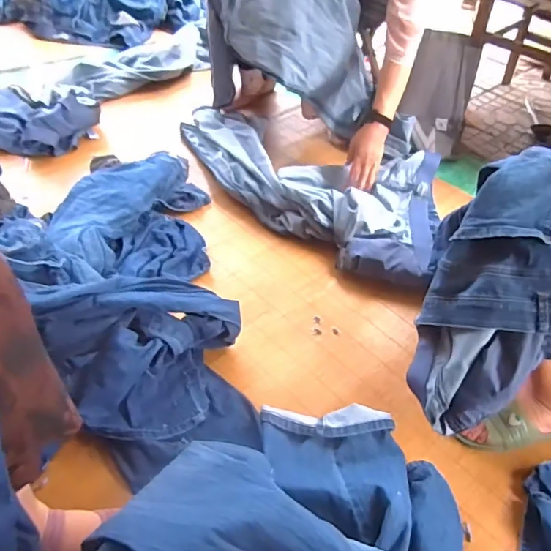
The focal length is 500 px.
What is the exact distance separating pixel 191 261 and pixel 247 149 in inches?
14.70

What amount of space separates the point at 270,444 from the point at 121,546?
275 mm

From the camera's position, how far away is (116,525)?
573mm

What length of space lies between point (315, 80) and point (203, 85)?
592 mm

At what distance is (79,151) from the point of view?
1432 millimetres

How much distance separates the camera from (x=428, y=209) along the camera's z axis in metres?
1.260

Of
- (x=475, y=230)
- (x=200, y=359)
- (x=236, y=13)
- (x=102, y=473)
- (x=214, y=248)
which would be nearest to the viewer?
(x=475, y=230)

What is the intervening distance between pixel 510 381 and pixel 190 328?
0.512 m

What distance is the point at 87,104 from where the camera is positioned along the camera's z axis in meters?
1.438

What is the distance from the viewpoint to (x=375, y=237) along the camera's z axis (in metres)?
1.083

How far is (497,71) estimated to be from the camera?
1.981 meters

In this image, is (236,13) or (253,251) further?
(236,13)

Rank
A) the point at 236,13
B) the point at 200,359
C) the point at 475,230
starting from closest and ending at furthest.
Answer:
the point at 475,230
the point at 200,359
the point at 236,13

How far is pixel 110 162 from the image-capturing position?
122.3 centimetres

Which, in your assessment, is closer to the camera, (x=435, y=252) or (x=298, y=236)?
(x=435, y=252)

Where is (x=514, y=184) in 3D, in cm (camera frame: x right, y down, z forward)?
(34.0, -12.8, 68.9)

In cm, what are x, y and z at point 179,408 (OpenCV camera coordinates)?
(-15.2, 21.9, 83.2)

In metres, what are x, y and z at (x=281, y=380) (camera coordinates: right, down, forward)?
(0.015, 0.189, 0.899)

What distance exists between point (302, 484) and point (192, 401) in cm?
23.7

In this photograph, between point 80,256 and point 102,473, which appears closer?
point 102,473

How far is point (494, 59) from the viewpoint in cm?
204.6

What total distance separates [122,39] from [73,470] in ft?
5.140

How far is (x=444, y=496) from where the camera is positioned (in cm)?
70.2
